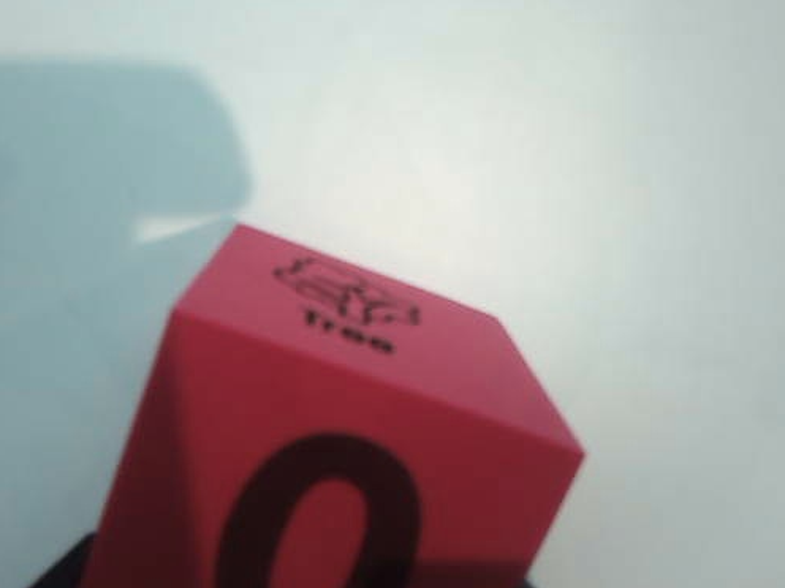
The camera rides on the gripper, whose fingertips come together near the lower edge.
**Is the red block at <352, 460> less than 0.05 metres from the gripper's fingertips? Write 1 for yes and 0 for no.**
1

